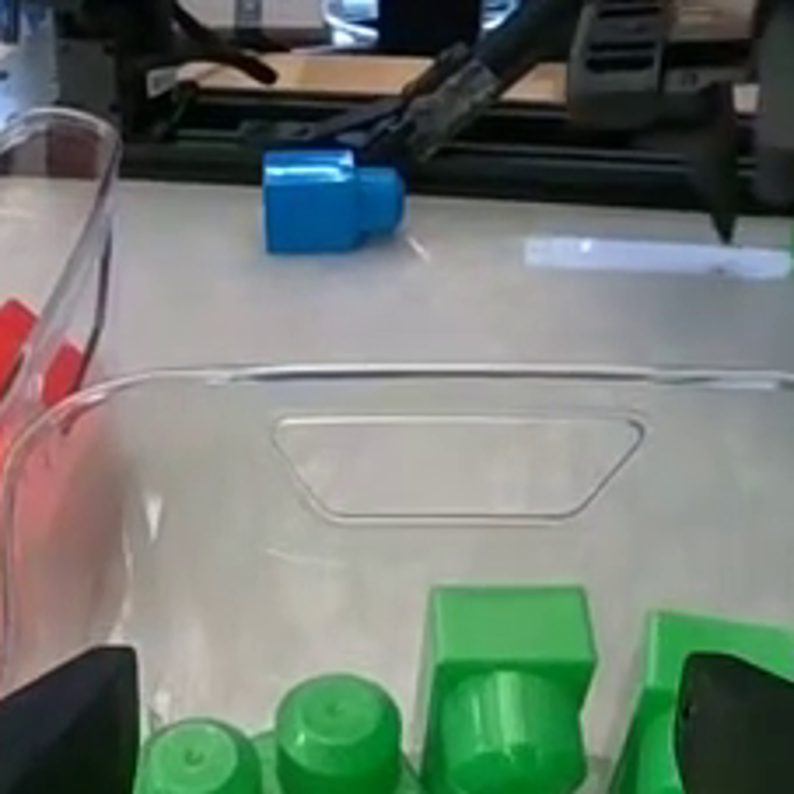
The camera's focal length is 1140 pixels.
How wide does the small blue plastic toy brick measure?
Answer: 4.0 cm
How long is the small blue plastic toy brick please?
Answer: 5.7 cm
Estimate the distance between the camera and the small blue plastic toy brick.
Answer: 46.7 cm
